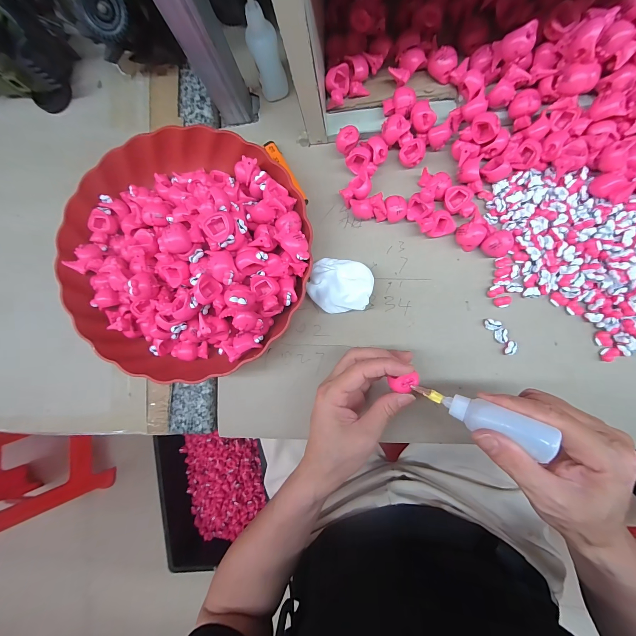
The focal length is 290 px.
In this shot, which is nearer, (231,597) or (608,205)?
(608,205)

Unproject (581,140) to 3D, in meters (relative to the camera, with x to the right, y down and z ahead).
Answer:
(0.241, -0.162, 0.264)

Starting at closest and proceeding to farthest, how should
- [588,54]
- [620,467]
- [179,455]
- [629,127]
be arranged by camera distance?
1. [620,467]
2. [588,54]
3. [629,127]
4. [179,455]

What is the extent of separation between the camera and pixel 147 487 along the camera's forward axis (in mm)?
1293

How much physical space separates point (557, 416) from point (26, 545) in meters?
1.93

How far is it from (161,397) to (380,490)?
0.29 meters

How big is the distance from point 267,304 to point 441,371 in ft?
0.61

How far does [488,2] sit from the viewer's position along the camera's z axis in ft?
0.89

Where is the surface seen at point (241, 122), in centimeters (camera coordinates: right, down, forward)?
(-8.8, -22.6, 33.3)

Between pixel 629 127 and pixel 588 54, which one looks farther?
pixel 629 127

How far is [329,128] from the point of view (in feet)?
1.02

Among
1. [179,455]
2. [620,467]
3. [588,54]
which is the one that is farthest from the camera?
[179,455]

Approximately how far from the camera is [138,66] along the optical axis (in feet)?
1.13

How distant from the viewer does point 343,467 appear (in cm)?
23.4

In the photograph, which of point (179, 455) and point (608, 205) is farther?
point (179, 455)

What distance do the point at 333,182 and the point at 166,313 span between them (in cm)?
22.2

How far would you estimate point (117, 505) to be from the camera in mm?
1231

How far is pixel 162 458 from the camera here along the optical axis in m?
0.91

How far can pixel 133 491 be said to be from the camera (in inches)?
49.44

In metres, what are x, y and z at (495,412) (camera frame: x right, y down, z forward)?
(0.123, 0.065, 0.199)

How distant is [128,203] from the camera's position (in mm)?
305

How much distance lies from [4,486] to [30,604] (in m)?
0.64

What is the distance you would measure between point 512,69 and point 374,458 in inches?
19.50
